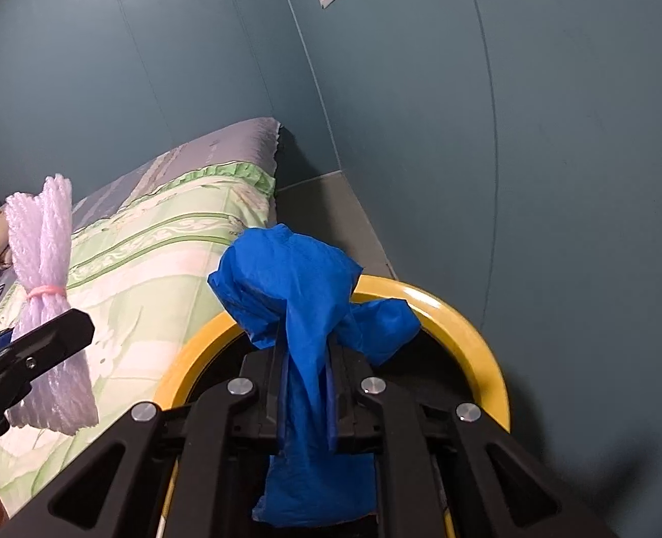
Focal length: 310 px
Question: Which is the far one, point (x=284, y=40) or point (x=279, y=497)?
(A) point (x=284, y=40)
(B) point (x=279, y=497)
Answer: (A)

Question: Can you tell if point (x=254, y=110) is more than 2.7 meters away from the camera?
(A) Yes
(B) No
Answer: (B)

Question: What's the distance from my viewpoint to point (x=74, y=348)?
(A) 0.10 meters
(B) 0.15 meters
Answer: (A)

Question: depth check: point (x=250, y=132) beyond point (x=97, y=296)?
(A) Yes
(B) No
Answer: (A)

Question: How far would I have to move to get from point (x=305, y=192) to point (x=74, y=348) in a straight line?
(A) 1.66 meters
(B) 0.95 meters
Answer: (A)

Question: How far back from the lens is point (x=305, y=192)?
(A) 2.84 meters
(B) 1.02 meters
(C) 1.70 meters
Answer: (C)

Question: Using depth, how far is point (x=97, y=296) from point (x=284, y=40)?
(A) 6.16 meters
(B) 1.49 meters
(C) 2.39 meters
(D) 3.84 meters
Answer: (B)

